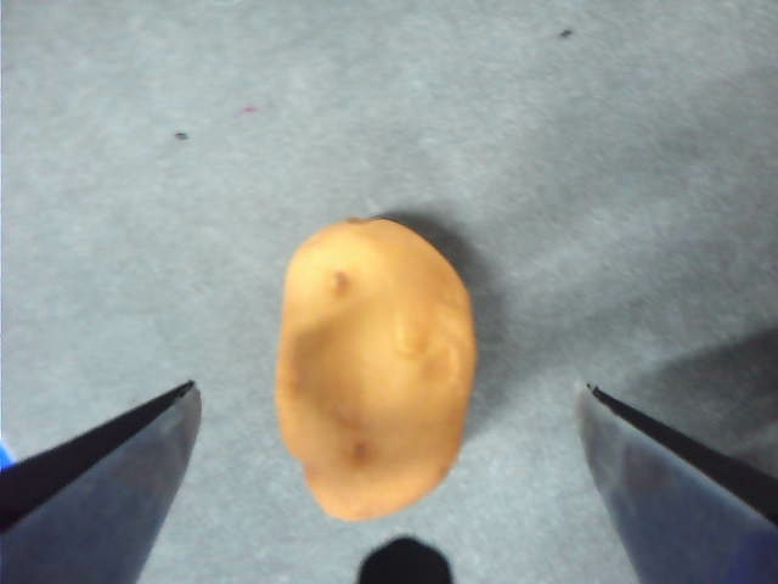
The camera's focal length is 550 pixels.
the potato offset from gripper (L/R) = left by 0.006 m
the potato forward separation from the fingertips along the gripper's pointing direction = 0.020 m
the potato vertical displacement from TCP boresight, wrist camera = up by 0.003 m
